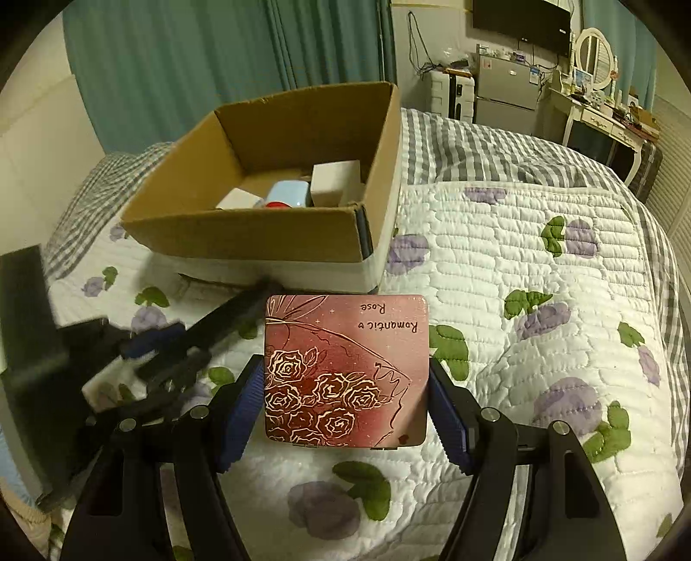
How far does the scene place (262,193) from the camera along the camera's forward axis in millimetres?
294

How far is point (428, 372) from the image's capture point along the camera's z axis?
0.324 ft

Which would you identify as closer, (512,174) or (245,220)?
(245,220)

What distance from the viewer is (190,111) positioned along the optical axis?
0.988 m

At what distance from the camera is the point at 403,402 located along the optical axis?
97mm

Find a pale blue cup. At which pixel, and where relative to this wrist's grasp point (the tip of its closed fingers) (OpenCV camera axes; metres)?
[289,194], offset (-0.059, -0.135, 0.131)

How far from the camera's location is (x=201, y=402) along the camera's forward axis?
189 millimetres

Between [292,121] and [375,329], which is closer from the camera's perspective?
[375,329]

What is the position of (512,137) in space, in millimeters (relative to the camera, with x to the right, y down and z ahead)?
(296, -271, 346)

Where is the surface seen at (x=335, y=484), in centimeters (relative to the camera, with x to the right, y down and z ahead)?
(-0.6, 12.8, 14.2)

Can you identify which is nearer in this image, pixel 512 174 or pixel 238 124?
pixel 512 174

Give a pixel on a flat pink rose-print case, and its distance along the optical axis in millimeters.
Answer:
(345,370), 101 millimeters

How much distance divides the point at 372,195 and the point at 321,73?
222.6cm

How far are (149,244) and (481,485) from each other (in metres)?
0.262

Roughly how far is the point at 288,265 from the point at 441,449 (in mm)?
161

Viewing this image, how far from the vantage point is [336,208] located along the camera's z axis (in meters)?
0.120

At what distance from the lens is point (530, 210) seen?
0.215m

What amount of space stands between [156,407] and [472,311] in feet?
0.754

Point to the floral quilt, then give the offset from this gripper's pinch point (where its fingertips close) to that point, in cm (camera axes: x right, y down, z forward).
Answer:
[539,268], offset (18.0, -5.7, 7.1)

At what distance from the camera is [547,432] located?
2.36 inches
